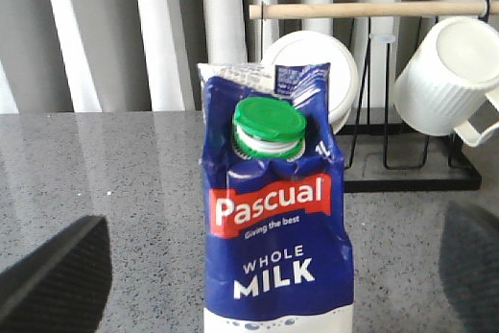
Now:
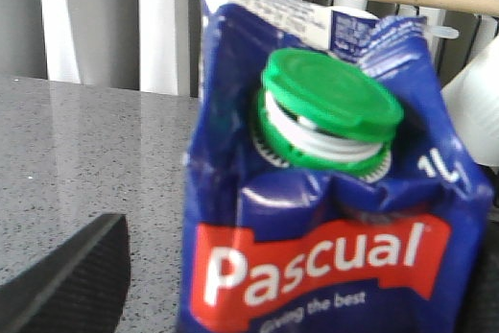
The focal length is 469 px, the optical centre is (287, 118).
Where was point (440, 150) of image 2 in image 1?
[323, 141]
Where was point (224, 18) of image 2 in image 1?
[212, 86]
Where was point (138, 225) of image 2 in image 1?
[169, 218]
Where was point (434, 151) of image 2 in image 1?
[321, 141]
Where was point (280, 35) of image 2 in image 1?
[244, 88]
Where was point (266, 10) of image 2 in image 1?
[235, 73]
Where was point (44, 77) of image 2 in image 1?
[71, 110]
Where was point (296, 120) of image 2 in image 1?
[251, 136]
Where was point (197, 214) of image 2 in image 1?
[208, 185]
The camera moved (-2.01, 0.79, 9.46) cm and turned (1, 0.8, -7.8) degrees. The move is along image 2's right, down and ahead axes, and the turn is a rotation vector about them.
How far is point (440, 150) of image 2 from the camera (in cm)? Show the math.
Match in image 1: (323, 141)
Lens distortion: small
With the camera's turn undone = (323, 141) rotated by (-1, -0.8, 7.8) degrees = (312, 153)
Shift in x = 312 - 440 = -128 px
Pixels from centre = 312 - 287 = 25 px
Depth = (focal length · move right - pixels from centre · move ahead) / shift = (469 · (-2.01) - 25 · 9.46) / (-128) = (-942.69 - 236.5) / (-128) = -1179.19 / (-128) = 9.2 cm
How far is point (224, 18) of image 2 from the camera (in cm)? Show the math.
Match in image 1: (212, 86)
Lens distortion: small
With the camera's turn undone = (212, 86) rotated by (-1, -0.8, 7.8) degrees = (210, 84)
Shift in y = 84 - 18 = 66 px
Pixels from centre = 84 - 118 = -34 px
Depth = (focal length · move down - pixels from centre · move ahead) / shift = (469 · 0.79 - (-34) · 9.46) / 66 = (370.51 - (-321.64)) / 66 = 692.15 / 66 = 10.5 cm
